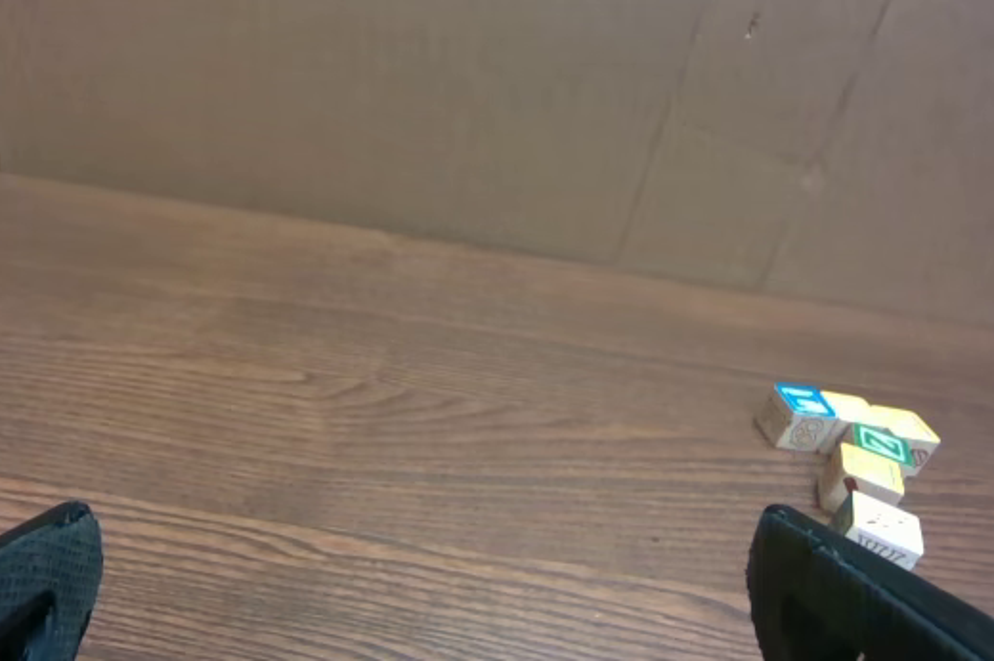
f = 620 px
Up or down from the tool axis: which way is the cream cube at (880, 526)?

down

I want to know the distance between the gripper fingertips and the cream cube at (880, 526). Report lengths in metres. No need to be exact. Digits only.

0.32

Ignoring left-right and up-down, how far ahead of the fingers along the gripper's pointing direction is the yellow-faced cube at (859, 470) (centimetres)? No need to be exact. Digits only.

20

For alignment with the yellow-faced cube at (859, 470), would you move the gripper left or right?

right

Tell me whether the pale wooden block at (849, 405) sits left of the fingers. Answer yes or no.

no

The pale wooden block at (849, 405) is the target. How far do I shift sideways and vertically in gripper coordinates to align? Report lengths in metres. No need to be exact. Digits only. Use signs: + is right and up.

[0.28, -0.15]

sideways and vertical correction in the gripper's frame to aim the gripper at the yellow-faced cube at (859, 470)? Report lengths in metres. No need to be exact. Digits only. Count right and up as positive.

[0.25, -0.15]

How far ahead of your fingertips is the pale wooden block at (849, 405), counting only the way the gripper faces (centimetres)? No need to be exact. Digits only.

26

